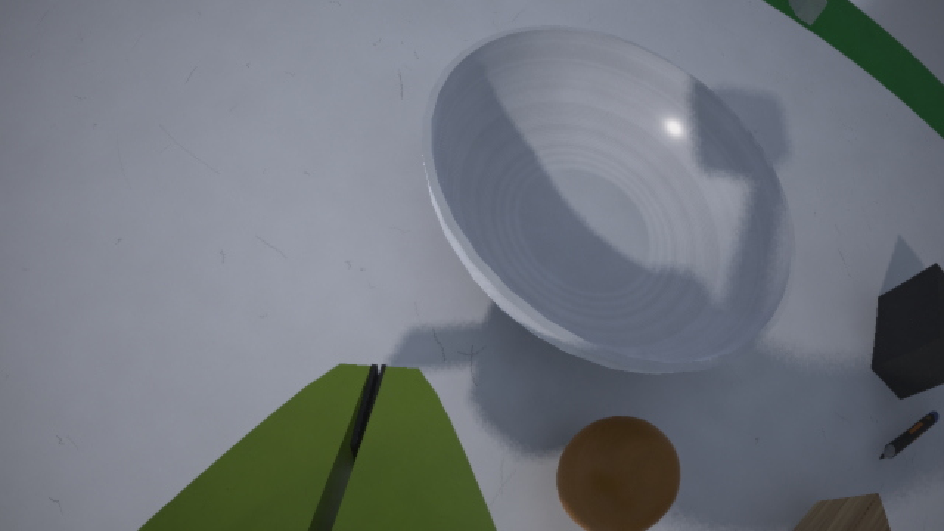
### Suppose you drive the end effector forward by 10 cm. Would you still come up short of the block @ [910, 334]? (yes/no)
no

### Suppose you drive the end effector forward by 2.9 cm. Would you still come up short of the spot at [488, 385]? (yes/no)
yes

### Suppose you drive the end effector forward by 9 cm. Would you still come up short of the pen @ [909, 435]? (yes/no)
no

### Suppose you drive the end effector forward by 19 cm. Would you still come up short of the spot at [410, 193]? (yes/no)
no

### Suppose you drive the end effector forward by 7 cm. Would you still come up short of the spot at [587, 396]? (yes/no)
no

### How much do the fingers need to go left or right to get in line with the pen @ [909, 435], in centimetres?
right: 29.1 cm

